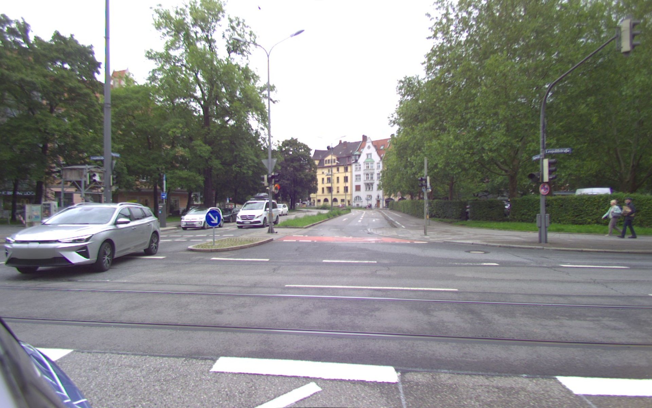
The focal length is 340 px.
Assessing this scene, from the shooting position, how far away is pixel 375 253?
1031cm

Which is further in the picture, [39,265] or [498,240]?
[498,240]

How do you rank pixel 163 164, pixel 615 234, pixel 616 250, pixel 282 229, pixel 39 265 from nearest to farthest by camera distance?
pixel 39 265, pixel 616 250, pixel 615 234, pixel 282 229, pixel 163 164

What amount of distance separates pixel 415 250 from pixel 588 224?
41.4 ft

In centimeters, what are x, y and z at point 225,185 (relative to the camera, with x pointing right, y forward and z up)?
(-1357, 4814, 244)

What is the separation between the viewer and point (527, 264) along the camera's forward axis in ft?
26.2

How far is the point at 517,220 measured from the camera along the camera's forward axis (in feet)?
71.1

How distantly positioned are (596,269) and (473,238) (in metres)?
6.45

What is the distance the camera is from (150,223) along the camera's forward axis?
1016 centimetres

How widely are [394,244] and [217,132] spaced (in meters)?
33.4

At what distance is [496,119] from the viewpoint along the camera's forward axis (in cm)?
2079

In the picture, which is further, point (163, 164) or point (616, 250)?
point (163, 164)

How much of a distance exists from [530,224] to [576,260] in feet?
33.9

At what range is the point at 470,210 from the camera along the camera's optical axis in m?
27.0

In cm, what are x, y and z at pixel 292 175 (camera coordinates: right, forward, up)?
(-629, 7574, 599)

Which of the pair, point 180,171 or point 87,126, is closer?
point 87,126

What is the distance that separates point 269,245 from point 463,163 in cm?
1424

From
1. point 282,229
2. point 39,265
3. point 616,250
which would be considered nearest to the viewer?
point 39,265

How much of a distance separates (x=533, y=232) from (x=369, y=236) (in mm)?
7914

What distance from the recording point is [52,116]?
25742 millimetres

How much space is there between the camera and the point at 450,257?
9.46 meters

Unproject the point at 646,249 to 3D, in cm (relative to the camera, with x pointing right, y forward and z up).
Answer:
(1080, 1124, -151)

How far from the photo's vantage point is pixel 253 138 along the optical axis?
1645 inches
